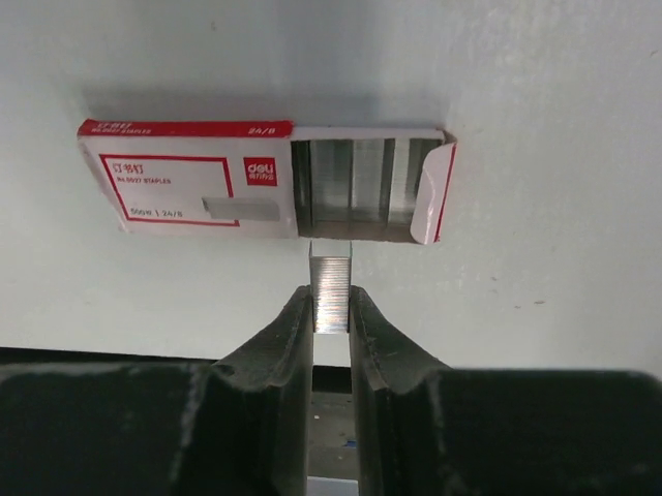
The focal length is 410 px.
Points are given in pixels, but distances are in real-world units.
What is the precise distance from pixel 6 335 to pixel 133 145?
0.559ft

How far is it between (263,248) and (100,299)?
92 mm

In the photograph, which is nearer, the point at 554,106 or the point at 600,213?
the point at 554,106

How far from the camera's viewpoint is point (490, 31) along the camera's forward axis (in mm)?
106

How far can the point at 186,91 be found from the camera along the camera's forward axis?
124 millimetres

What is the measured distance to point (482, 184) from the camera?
137 millimetres

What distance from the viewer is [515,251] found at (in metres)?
0.154

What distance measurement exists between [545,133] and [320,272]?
8.3cm

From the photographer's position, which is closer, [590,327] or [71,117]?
[71,117]

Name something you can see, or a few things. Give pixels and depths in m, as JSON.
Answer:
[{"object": "pink-and-white box", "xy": [186, 186], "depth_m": 0.136}]

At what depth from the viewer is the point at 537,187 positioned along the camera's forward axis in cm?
13.6

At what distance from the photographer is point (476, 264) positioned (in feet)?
0.525

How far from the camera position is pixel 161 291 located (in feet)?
0.610

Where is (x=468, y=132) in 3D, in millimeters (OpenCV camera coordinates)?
(41, -37, 125)

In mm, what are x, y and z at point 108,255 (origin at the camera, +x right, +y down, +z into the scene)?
(-98, 2, 173)

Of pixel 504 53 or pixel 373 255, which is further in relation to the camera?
pixel 373 255

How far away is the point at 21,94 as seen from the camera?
5.06 inches

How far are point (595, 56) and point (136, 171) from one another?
0.142 meters
